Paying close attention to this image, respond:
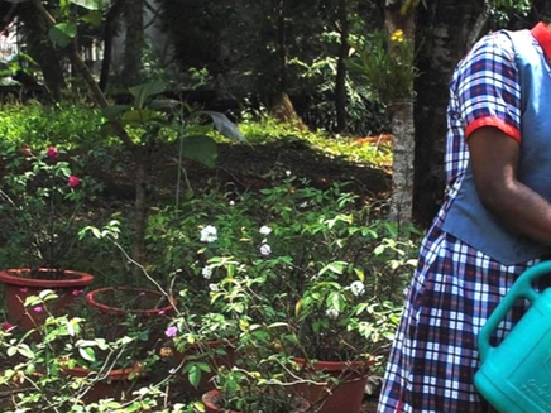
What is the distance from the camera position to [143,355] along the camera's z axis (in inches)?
155

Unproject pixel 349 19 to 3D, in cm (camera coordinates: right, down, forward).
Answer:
(88, -224, 1479)

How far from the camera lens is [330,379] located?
324 cm

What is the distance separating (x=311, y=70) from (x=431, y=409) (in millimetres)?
13550

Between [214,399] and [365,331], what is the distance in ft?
1.42

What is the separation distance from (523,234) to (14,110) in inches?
350

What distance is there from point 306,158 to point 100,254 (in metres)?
4.62

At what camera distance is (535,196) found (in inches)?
80.3

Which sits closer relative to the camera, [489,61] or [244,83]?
[489,61]

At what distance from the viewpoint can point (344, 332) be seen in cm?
374

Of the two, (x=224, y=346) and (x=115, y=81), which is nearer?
(x=224, y=346)

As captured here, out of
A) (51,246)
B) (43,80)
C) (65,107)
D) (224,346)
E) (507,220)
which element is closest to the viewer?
(507,220)

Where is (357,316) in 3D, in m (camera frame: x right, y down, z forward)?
(0.22, 0.30, 3.43)

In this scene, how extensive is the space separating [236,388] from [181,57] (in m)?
12.5

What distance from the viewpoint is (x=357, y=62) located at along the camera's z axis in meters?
4.79

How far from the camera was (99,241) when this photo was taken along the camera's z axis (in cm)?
533

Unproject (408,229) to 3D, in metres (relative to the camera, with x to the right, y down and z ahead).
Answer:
(0.44, 0.07, 4.12)

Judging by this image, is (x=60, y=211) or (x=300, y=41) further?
(x=300, y=41)

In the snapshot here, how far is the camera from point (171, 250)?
4.45m

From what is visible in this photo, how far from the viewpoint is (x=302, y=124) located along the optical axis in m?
14.6

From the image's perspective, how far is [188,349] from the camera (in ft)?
11.7

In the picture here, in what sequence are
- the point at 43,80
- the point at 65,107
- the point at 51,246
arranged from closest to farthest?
1. the point at 51,246
2. the point at 65,107
3. the point at 43,80

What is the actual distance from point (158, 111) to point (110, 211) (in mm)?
2314
